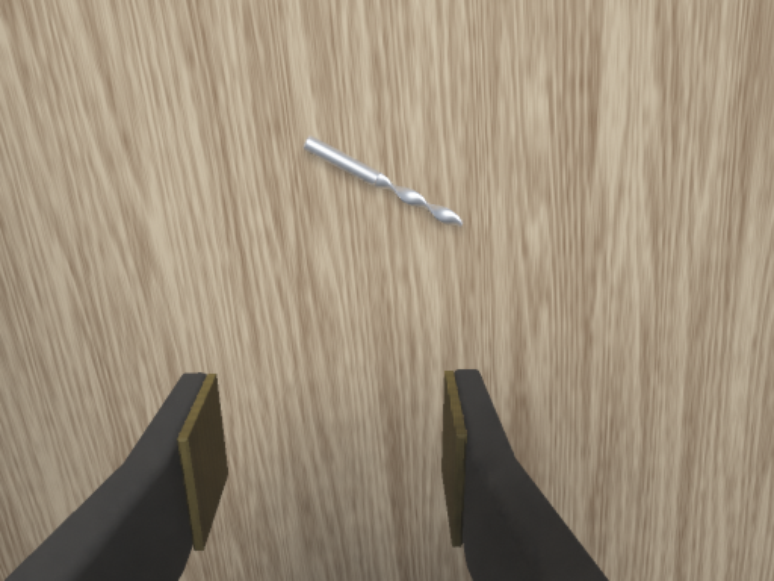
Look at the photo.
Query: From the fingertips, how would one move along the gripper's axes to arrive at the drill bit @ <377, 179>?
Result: 0.3 inches right, 0.9 inches up, 4.7 inches forward
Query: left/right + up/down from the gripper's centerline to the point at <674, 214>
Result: 4.6 inches right, 0.3 inches up
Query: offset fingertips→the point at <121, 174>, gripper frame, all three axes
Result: 3.3 inches left, 0.9 inches up, 5.0 inches forward
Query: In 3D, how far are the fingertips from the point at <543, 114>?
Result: around 5.8 inches
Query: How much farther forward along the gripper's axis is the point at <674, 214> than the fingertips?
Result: around 4.8 inches
